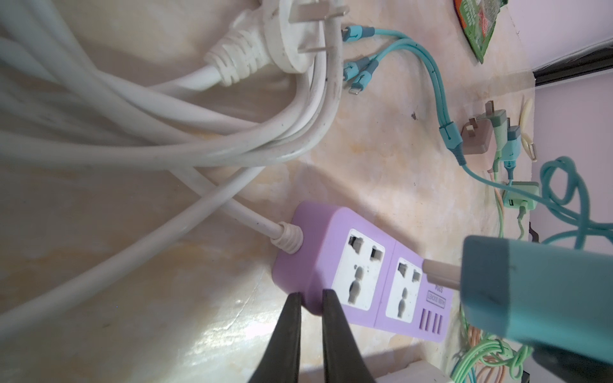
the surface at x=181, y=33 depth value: 8.8 centimeters
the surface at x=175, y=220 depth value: 7.6 centimeters
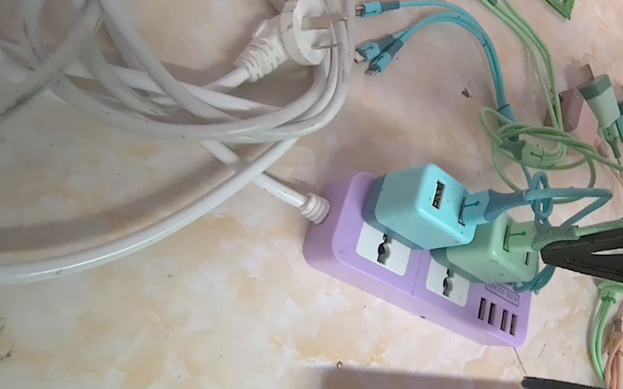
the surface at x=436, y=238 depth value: 21.9 centimeters
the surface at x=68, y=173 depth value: 21.3 centimeters
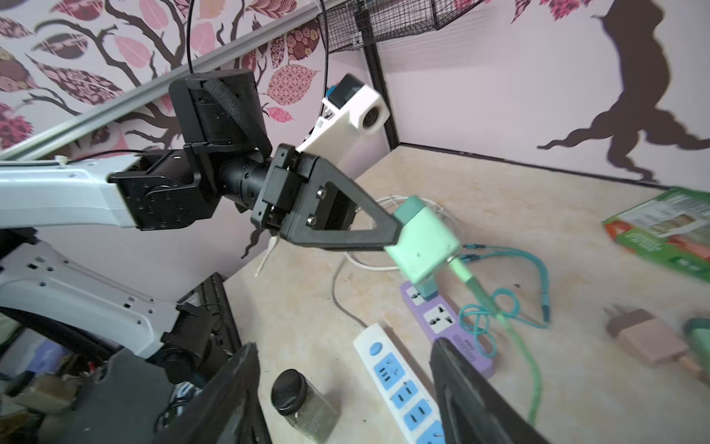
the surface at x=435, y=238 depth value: 16.0 centimeters
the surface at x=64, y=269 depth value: 31.2 centimeters
